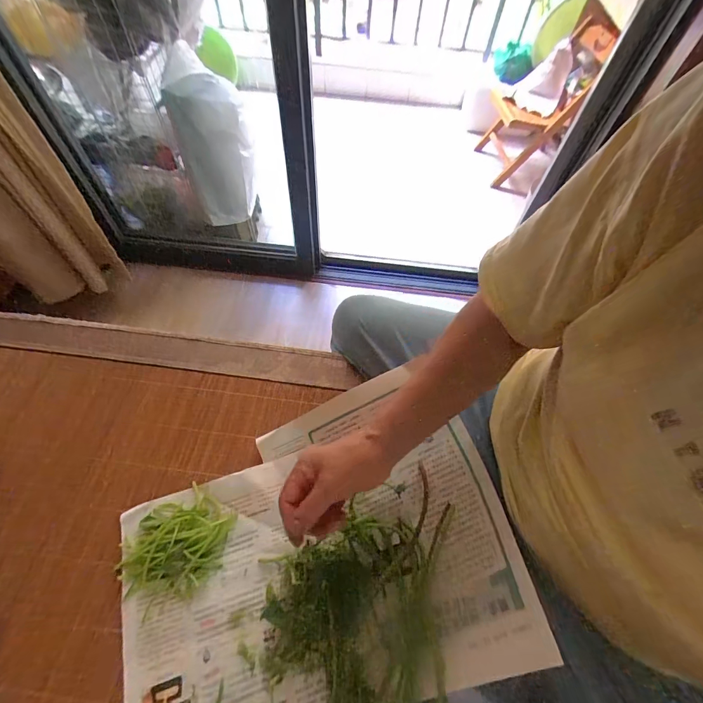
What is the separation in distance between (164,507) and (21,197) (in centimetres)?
93.9

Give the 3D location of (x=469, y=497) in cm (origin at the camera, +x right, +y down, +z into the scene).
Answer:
(13.7, 16.9, 41.1)

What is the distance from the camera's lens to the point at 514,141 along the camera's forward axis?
1.982m

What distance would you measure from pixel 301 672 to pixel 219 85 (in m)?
1.236

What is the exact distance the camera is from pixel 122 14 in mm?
860

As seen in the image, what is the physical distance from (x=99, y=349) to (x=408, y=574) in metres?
0.571

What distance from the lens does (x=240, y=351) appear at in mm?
585

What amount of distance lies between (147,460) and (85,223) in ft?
2.810

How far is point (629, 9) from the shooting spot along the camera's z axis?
5.067 feet

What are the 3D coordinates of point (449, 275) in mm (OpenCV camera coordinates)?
(381, -295, 1379)

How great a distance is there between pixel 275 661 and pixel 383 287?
1.135 metres

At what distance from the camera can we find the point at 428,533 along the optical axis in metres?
0.416

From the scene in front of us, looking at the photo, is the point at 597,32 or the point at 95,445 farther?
the point at 597,32

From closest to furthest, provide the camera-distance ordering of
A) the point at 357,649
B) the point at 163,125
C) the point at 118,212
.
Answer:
the point at 357,649, the point at 163,125, the point at 118,212

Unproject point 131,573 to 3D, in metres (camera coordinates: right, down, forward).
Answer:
(-0.261, 0.264, 0.420)

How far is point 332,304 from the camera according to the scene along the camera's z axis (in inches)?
52.05

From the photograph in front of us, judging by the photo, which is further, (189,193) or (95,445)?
(189,193)

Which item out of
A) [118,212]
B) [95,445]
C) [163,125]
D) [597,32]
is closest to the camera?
[95,445]

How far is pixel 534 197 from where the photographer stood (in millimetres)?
1077

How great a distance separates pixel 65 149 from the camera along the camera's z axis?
1.125m

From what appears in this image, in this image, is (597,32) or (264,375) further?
(597,32)

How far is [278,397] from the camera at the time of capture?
0.556 m

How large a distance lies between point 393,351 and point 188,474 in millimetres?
349
